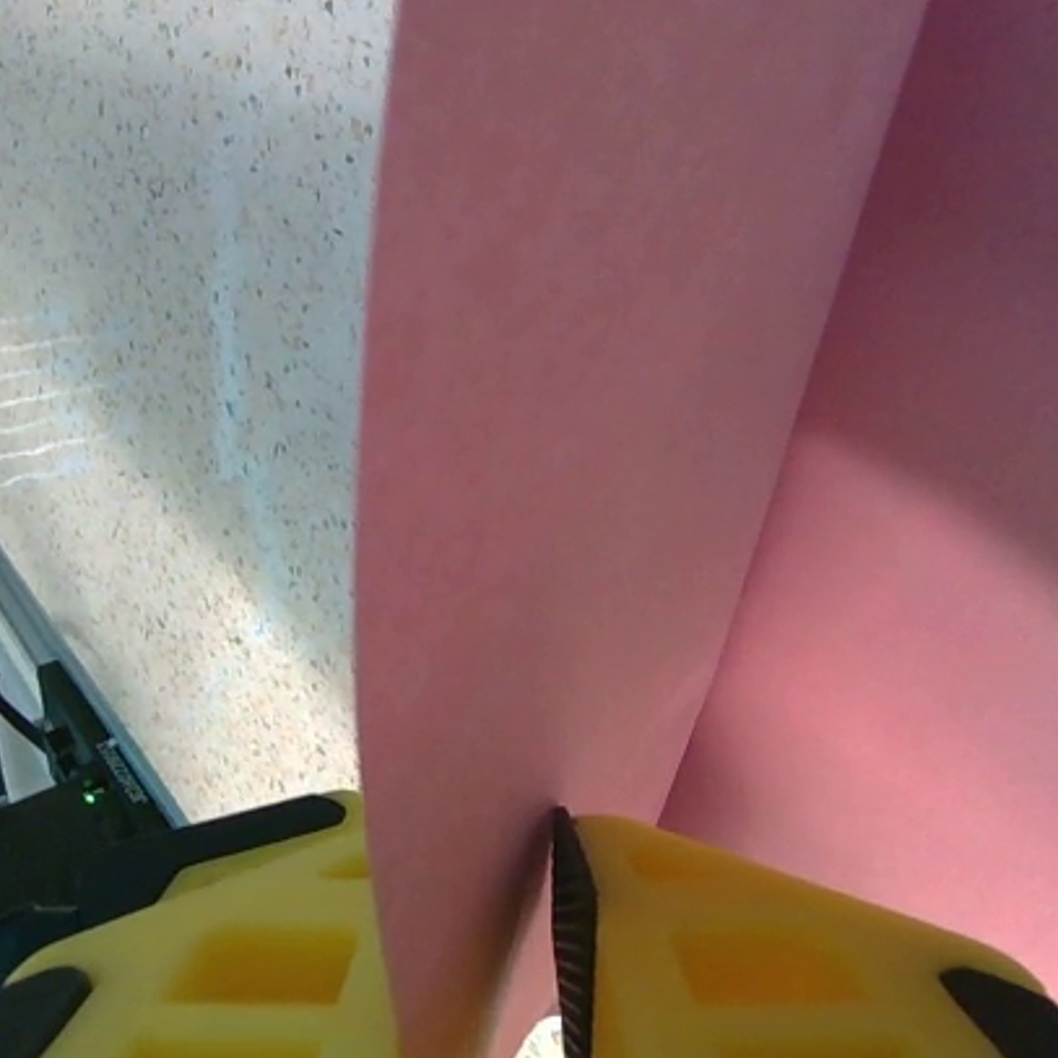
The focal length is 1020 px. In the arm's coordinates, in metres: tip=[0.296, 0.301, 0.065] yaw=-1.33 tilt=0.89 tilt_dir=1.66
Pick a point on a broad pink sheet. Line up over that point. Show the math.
Broad pink sheet: pixel (1017, 700)
Where the gripper would land: (590, 814)
Offset right in the picture ≈ 0.018 m
Offset up in the picture ≈ 0.004 m
Picture right, in the arm's axes = (cos(yaw), sin(yaw)) = (cos(-1.33), sin(-1.33)) = (0.238, -0.971)
Picture up, in the arm's axes = (-sin(yaw), cos(yaw)) = (0.971, 0.238)
Move = offset right × picture right + offset up × picture up = 0.018 × (0.238, -0.971) + 0.004 × (0.971, 0.238) = (0.008, -0.017) m
Target = tip + move = (0.296, 0.301) + (0.008, -0.017) = (0.304, 0.284) m
Length of the move = √(0.008² + (-0.017)²) = 0.019 m
Lined up already (within 0.02 m)? 0.019 < 0.02, so yes
